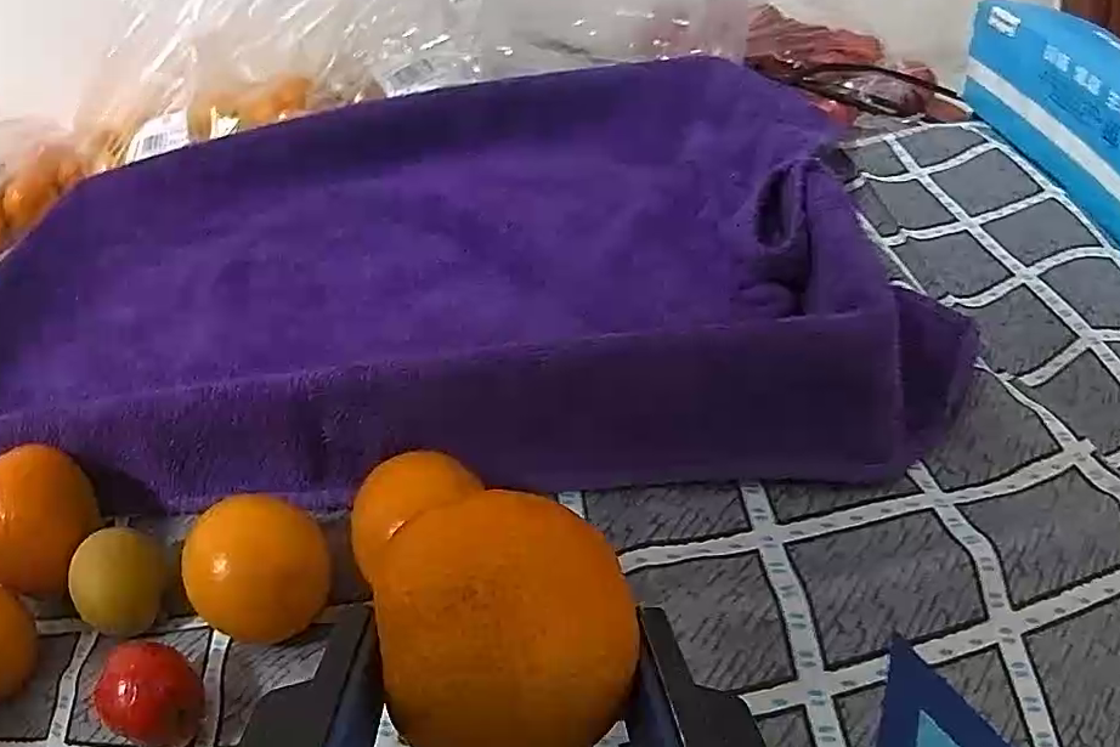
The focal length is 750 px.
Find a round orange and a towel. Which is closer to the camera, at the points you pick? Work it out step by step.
Round orange: at (505, 616), depth ≈ 9.4 cm
Towel: at (621, 276), depth ≈ 23.0 cm
Compare the depths: 9.4 < 23.0
Answer: round orange
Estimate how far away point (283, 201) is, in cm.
32.3
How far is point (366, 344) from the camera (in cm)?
22.9
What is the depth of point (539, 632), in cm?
9.3
